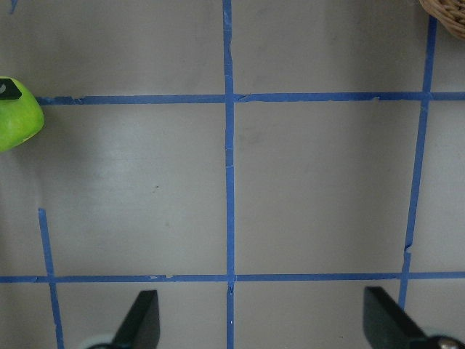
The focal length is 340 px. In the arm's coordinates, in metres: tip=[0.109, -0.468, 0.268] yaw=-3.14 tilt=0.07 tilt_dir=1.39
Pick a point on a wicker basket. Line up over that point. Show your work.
Wicker basket: pixel (439, 11)
Where the gripper would land: (246, 185)
Gap right in the image ≈ 0.183 m
Gap up in the image ≈ 0.184 m
Image right, in the arm's axes = (cos(yaw), sin(yaw)) = (cos(-3.14), sin(-3.14)) = (-1.000, -0.002)
Image up, in the arm's axes = (-sin(yaw), cos(yaw)) = (0.002, -1.000)
Move = gap right × image right + gap up × image up = 0.183 × (-1.000, -0.002) + 0.184 × (0.002, -1.000) = (-0.183, -0.184) m
Target = tip + move = (0.109, -0.468) + (-0.183, -0.184) = (-0.074, -0.652) m
Length of the move = √((-0.183)² + (-0.184)²) = 0.260 m
Already lined up (within 0.02 m)? 0.260 ≥ 0.02, so no
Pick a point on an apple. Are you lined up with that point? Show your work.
Apple: pixel (22, 115)
Where the gripper would land: (246, 185)
Gap right in the image ≈ -0.241 m
Gap up in the image ≈ 0.090 m
Image right, in the arm's axes = (cos(yaw), sin(yaw)) = (cos(-3.14), sin(-3.14)) = (-1.000, -0.002)
Image up, in the arm's axes = (-sin(yaw), cos(yaw)) = (0.002, -1.000)
Move = gap right × image right + gap up × image up = -0.241 × (-1.000, -0.002) + 0.090 × (0.002, -1.000) = (0.241, -0.090) m
Target = tip + move = (0.109, -0.468) + (0.241, -0.090) = (0.350, -0.558) m
Length of the move = √(0.241² + (-0.090)²) = 0.257 m
Lined up (within 0.02 m)? 0.257 ≥ 0.02, so no
